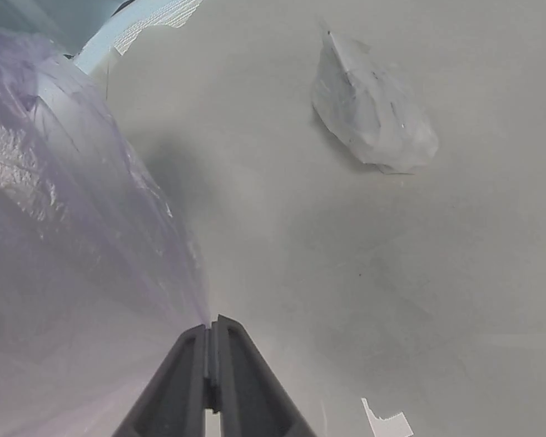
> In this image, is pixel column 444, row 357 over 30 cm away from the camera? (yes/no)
No.
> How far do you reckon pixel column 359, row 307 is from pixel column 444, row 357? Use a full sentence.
From pixel column 359, row 307 to pixel column 444, row 357 it is 6.5 cm.
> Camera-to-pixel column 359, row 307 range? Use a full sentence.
The distance between the lens and pixel column 359, row 307 is 19.5 cm.
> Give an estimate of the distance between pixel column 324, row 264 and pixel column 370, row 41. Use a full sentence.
The straight-line distance between pixel column 324, row 264 and pixel column 370, row 41 is 22.9 cm.
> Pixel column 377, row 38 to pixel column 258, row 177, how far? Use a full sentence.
The Euclidean distance from pixel column 377, row 38 to pixel column 258, row 177 measures 19.5 cm.
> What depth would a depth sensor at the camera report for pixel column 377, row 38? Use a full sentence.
The camera is separated from pixel column 377, row 38 by 26.4 cm.
